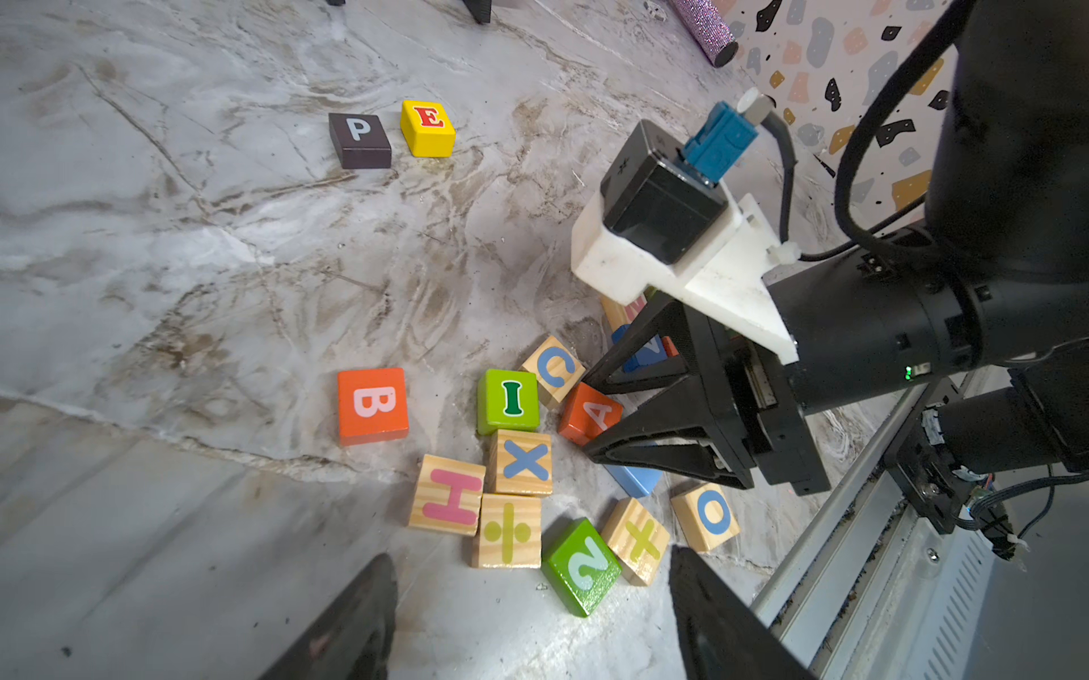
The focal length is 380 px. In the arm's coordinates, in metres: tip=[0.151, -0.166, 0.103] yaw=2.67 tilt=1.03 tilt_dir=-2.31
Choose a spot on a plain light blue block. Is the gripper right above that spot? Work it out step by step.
Plain light blue block: pixel (637, 480)
Spot straight below the gripper: (453, 574)
Gap right in the image ≈ 0.096 m
Gap up in the image ≈ 0.043 m
Image right, in the arm's axes = (cos(yaw), sin(yaw)) = (cos(2.67), sin(2.67)) = (-0.891, 0.454)
Image up, in the arm's axes = (-sin(yaw), cos(yaw)) = (-0.454, -0.891)
Move = gap right * image right + gap up * image up = 0.096 * (-0.891, 0.454) + 0.043 * (-0.454, -0.891) = (-0.105, 0.005) m
New position = tip + move = (0.151, -0.166) + (-0.105, 0.005) = (0.046, -0.161) m
Distance to move = sqrt((-0.105)^2 + 0.005^2) = 0.105 m
Lined up (within 0.02 m)? 0.105 >= 0.02, so no
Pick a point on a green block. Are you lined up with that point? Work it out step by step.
Green block: pixel (580, 565)
Spot straight below the gripper: (453, 574)
Gap right in the image ≈ 0.057 m
Gap up in the image ≈ 0.003 m
Image right, in the arm's axes = (cos(yaw), sin(yaw)) = (cos(2.67), sin(2.67)) = (-0.891, 0.454)
Image up, in the arm's axes = (-sin(yaw), cos(yaw)) = (-0.454, -0.891)
Move = gap right * image right + gap up * image up = 0.057 * (-0.891, 0.454) + 0.003 * (-0.454, -0.891) = (-0.052, 0.023) m
New position = tip + move = (0.151, -0.166) + (-0.052, 0.023) = (0.099, -0.143) m
Distance to move = sqrt((-0.052)^2 + 0.023^2) = 0.057 m
Lined up (within 0.02 m)? 0.057 >= 0.02, so no
